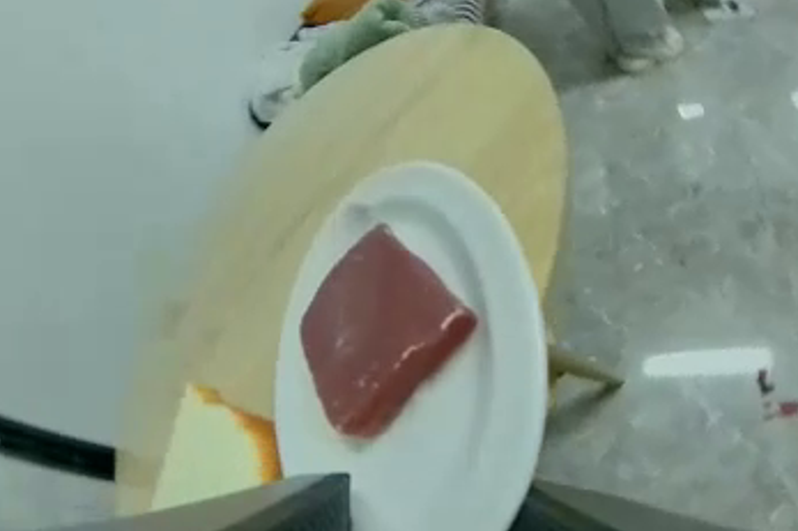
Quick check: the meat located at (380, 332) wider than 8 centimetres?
no
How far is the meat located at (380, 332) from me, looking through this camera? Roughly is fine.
Approximately 0.11 metres.
